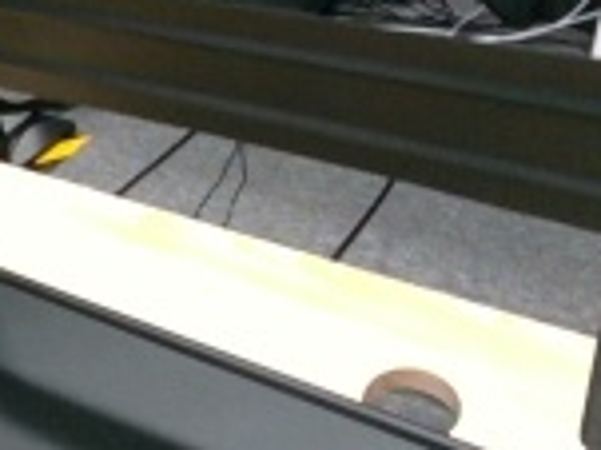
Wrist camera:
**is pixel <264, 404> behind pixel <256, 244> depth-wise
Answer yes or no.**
no

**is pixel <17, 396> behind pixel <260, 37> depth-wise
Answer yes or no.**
yes

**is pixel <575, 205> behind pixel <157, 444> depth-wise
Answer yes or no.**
no

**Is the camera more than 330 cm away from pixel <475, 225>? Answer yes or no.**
no

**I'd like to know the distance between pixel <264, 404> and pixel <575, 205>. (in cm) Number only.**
18.8

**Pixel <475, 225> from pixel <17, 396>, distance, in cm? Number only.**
125.7

